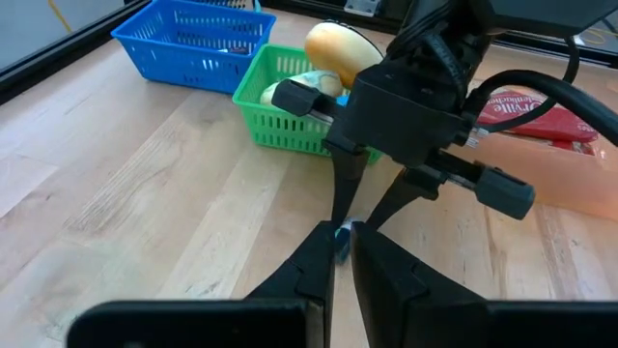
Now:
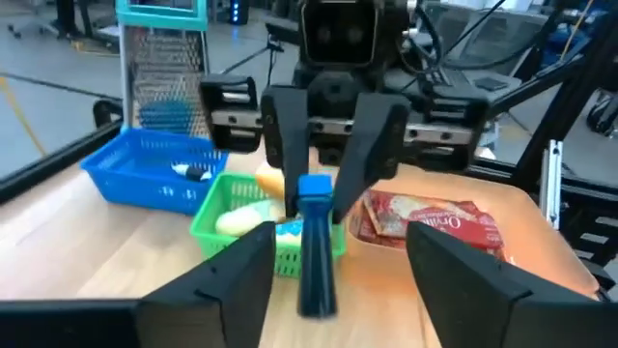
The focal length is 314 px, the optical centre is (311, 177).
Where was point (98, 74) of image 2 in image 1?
out of view
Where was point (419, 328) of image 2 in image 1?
[483, 218]
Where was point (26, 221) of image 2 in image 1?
[69, 95]
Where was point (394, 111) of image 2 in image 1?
moved
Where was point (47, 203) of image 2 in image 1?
[87, 79]
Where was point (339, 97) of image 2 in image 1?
out of view
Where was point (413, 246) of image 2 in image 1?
on the gripper
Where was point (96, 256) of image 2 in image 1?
[139, 130]
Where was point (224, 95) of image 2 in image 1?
out of view
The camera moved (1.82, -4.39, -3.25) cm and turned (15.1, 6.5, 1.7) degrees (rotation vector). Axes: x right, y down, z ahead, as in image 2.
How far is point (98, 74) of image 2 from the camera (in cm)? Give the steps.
Match in image 1: out of view, so can't triangulate
Estimated depth ≈ 304.7 cm
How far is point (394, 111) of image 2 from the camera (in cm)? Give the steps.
Match in image 1: it moved, so can't triangulate
Estimated depth ≈ 17.4 cm
